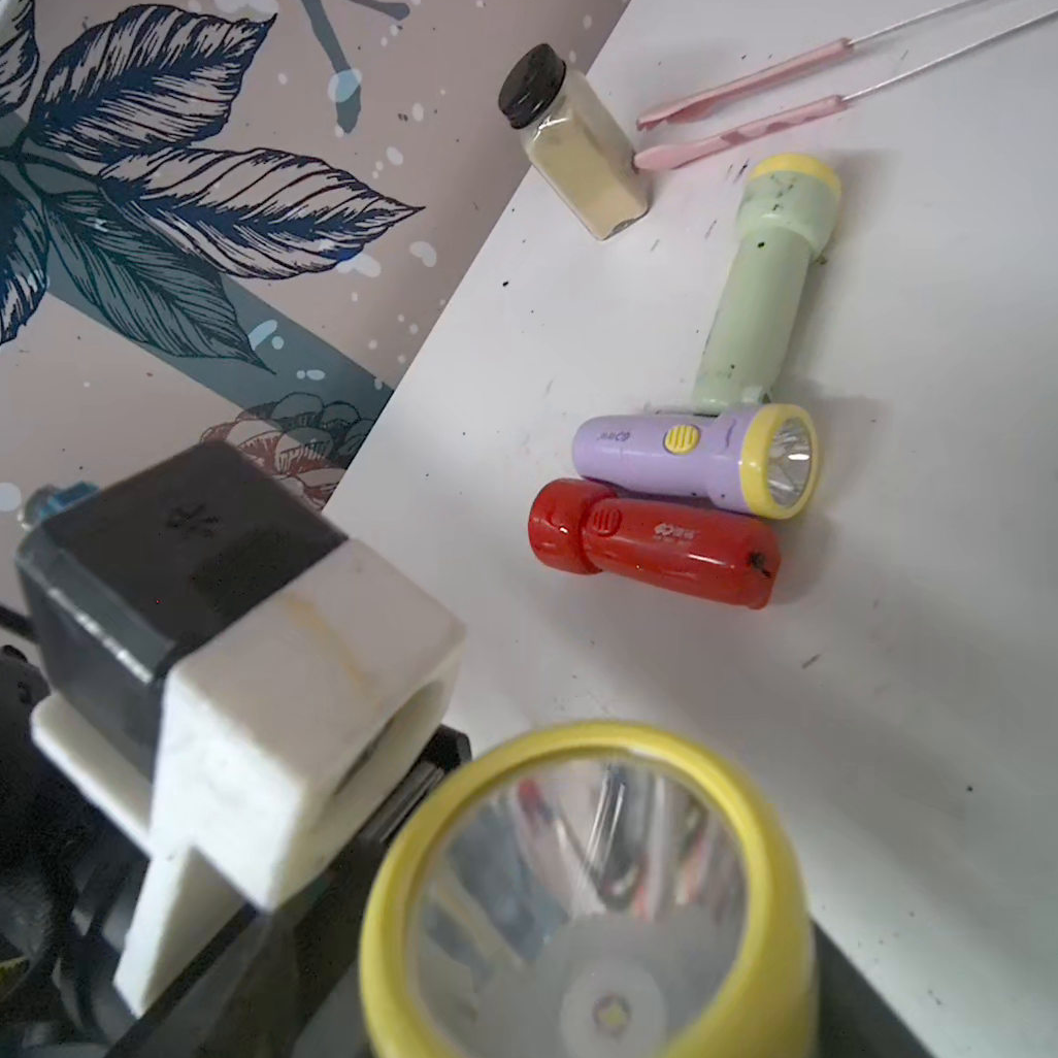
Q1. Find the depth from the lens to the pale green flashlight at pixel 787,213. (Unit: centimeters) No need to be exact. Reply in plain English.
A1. The pale green flashlight at pixel 787,213 lies at roughly 32 centimeters from the camera.

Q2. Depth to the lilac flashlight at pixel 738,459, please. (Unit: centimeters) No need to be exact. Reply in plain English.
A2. Along the camera's viewing axis, the lilac flashlight at pixel 738,459 is 28 centimeters out.

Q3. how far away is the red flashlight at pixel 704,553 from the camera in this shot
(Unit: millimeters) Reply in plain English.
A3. The red flashlight at pixel 704,553 sits 290 millimeters from the camera.

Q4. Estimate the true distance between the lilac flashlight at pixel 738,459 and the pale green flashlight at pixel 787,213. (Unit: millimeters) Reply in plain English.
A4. The straight-line distance between the lilac flashlight at pixel 738,459 and the pale green flashlight at pixel 787,213 is 121 millimeters.

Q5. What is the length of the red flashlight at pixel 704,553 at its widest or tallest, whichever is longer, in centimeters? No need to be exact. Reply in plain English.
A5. In the real world, the longest dimension of the red flashlight at pixel 704,553 is about 12 centimeters.

